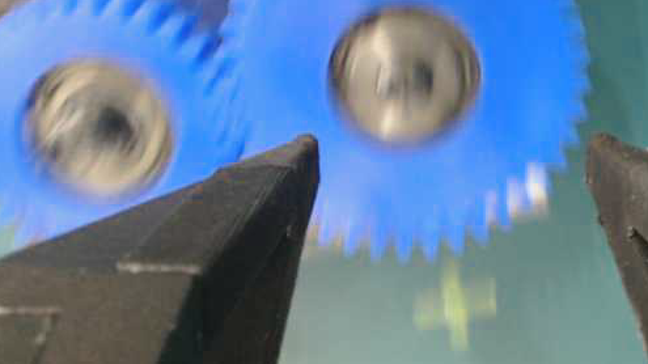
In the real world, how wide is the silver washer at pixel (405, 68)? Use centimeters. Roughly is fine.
Just about 3 cm.
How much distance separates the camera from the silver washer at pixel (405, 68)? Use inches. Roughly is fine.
Its depth is about 7 in.
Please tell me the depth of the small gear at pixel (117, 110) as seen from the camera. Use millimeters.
I'd say 187 mm.
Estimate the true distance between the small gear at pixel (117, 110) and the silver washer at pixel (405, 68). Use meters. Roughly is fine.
Around 0.06 m, point to point.
